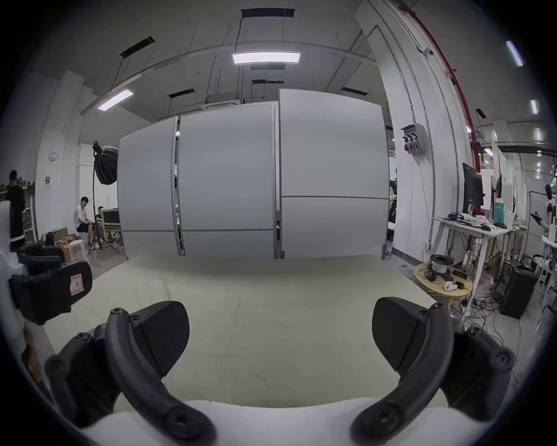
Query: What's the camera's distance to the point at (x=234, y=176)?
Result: About 143.8 centimeters.
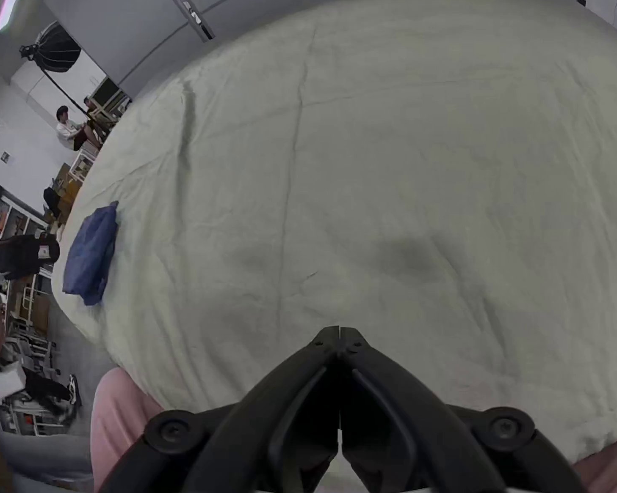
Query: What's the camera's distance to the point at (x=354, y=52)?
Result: About 26.0 centimeters.
